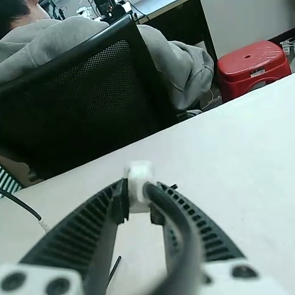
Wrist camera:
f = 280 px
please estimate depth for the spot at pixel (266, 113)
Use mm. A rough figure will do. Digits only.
406
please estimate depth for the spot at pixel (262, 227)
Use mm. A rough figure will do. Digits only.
279
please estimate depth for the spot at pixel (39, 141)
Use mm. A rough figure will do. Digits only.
594
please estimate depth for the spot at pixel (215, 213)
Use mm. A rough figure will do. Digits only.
313
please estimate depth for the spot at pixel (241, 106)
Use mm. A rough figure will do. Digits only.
445
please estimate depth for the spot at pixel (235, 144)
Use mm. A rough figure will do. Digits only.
385
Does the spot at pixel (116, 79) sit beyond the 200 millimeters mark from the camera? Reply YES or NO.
YES
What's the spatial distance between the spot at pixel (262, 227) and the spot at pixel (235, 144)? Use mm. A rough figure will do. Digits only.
135
